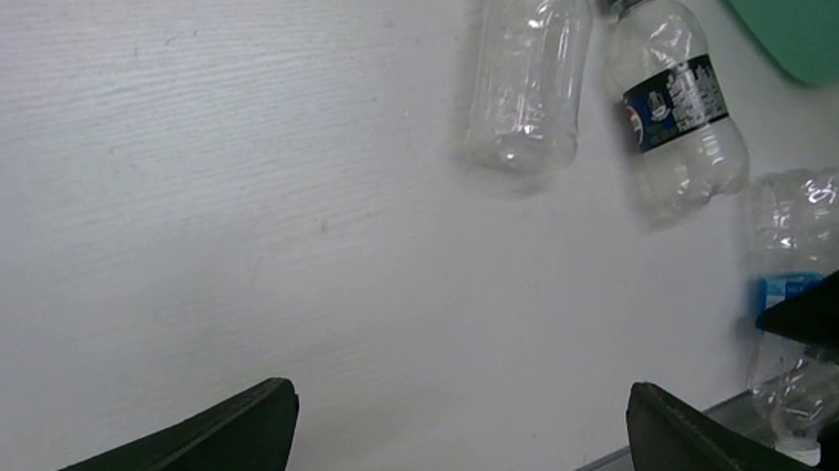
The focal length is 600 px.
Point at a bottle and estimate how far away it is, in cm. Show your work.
Position in the image: (660, 66)
Edge pixels: (623, 99), (712, 66)
Size in the image = sqrt((712 - 623)^2 + (99 - 66)^2) = 95 px
Real size ≈ 5.5 cm
Distance from the camera = focal length * real size / size in the image = 600 * 5.5 / 95 = 34.7 cm
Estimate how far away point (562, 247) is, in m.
0.399
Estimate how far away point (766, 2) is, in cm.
41.3
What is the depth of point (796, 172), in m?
0.481
